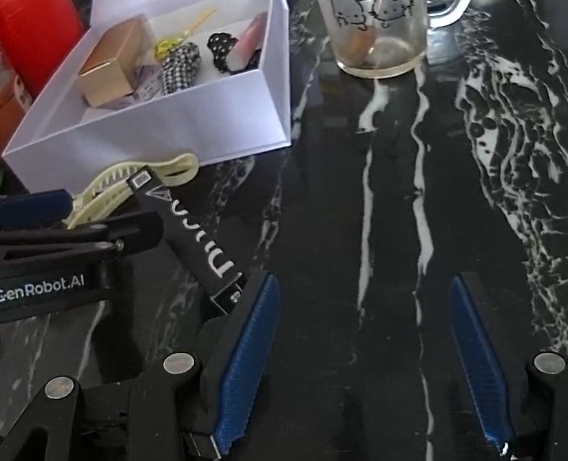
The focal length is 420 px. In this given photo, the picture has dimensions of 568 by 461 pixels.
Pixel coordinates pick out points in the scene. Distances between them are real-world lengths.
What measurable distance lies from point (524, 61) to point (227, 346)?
0.956 ft

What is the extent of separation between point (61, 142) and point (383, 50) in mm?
236

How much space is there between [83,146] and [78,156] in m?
0.012

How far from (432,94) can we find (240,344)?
23.4 centimetres

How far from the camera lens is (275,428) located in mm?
168

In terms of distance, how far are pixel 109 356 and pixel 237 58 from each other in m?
0.218

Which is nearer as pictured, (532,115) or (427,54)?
(532,115)

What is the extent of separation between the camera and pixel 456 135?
23.4 cm

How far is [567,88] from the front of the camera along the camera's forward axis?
229 mm

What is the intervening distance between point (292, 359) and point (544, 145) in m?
0.182

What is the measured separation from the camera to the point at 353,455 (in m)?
0.152

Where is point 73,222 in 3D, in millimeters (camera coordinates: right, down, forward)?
(-143, -1, 263)

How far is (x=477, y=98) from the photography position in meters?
0.249

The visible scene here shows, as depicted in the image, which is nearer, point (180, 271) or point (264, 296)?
point (264, 296)

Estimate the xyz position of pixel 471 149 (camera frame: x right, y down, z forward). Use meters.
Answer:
(0.107, -0.045, 0.224)

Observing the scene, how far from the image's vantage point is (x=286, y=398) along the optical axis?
0.175 meters

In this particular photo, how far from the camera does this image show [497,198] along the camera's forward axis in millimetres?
199

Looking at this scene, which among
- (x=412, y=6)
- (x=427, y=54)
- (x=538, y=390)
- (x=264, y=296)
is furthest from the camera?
(x=427, y=54)

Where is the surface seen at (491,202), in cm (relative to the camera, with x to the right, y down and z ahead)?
(10.6, -1.2, 20.0)

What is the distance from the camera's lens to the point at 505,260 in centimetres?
17.9

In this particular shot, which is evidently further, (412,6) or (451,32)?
(451,32)

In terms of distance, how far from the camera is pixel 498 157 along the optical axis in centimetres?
21.5

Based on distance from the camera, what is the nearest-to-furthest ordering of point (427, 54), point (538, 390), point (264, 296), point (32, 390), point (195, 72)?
point (538, 390) < point (264, 296) < point (32, 390) < point (427, 54) < point (195, 72)
